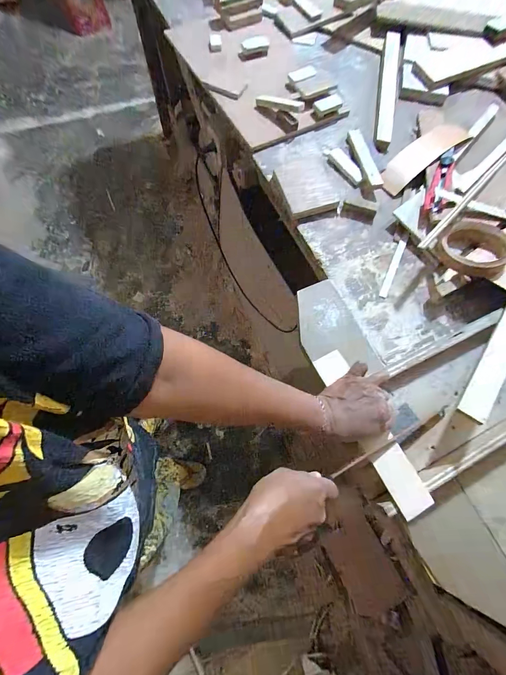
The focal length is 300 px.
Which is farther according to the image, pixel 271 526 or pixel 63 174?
pixel 63 174

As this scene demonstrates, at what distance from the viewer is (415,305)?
0.492 meters

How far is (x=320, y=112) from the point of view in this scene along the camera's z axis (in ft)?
2.019

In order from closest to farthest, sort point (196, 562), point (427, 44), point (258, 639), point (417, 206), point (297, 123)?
point (196, 562)
point (417, 206)
point (297, 123)
point (427, 44)
point (258, 639)

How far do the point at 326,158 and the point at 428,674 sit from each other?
1.327m

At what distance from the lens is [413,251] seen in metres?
0.523

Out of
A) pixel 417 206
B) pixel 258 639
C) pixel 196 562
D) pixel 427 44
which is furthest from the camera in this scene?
pixel 258 639

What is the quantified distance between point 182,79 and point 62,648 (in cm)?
140.6

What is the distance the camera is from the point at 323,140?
60.2cm

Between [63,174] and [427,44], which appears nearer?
[427,44]

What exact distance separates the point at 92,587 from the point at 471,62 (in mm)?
1145

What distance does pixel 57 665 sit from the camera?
0.165 m

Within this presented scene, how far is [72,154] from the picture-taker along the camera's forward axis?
62.13 inches

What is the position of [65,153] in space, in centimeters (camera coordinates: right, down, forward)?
(-100.3, -98.6, 158.3)

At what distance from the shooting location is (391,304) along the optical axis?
1.616 ft

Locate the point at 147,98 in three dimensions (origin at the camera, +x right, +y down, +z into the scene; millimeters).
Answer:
(-640, -1458, 1802)

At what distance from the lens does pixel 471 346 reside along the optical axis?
1.484 ft

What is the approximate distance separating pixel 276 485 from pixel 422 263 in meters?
0.453

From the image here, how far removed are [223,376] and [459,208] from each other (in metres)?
0.503

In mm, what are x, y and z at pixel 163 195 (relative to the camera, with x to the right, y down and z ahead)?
(-423, -671, 1399)

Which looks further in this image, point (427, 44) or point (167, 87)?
point (167, 87)

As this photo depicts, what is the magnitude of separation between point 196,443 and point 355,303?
0.905 meters

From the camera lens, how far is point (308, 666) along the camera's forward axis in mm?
929
